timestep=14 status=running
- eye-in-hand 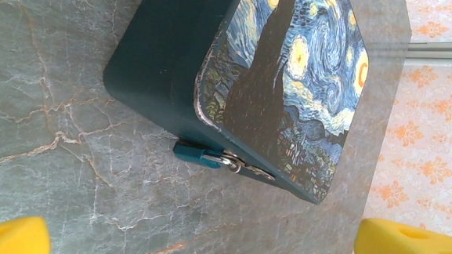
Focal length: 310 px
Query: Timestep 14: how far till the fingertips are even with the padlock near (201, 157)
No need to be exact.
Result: around 10 cm
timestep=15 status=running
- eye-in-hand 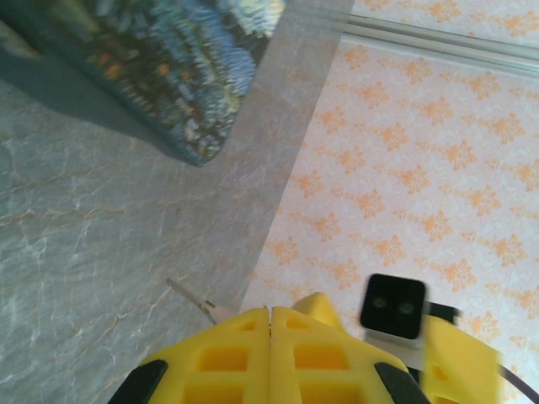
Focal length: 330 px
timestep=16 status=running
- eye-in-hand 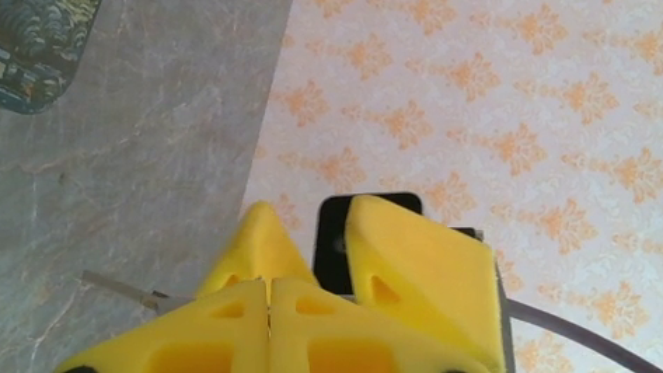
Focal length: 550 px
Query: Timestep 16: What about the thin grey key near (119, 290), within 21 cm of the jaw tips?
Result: no
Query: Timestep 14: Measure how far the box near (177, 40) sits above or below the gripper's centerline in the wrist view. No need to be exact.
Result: 4 cm up
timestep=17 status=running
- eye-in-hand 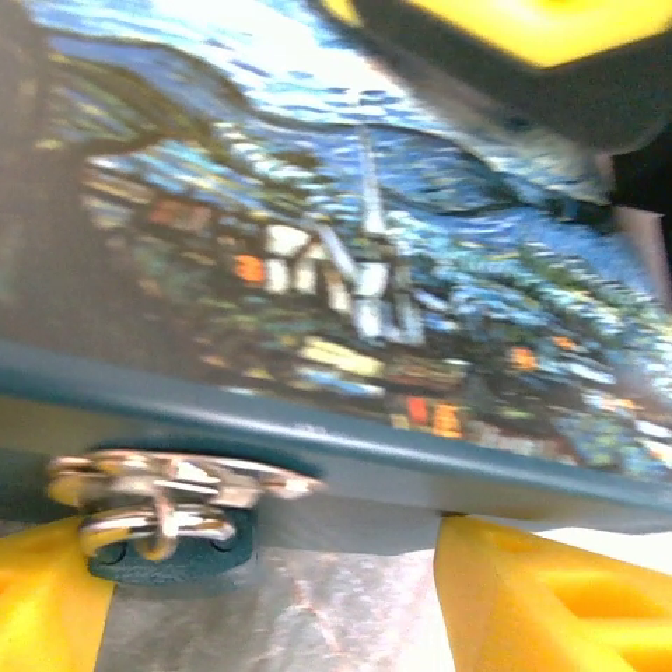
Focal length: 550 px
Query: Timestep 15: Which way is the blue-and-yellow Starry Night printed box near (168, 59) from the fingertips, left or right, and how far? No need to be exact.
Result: 3 cm left
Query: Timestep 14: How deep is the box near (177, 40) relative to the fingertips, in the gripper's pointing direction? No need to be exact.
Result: around 7 cm
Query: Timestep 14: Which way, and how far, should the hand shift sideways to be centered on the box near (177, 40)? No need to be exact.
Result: 1 cm left
